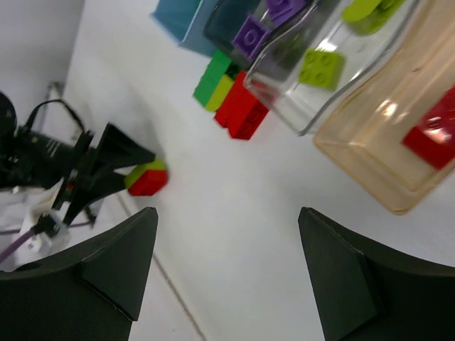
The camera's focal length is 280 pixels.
### Would nudging the red block seen at (x=152, y=180) leftward in the camera's view give it more room from the purple lego seen at (x=252, y=35)?
Yes

### If the arm must stay on the far side of the red block seen at (x=152, y=180) from the purple lego seen at (x=252, y=35), which side of the red block seen at (x=152, y=180) should it be on, left or right?
Left

### A curtain is lowered over the photo from its top edge. Which of the purple lego seen at (x=252, y=35) or the red block seen at (x=152, y=180) gets covered first?
The purple lego

### If a depth map placed the purple lego seen at (x=252, y=35) at the distance where the red block seen at (x=152, y=180) really is, would the mapped distance for the purple lego seen at (x=252, y=35) be too high or too low?
Too high

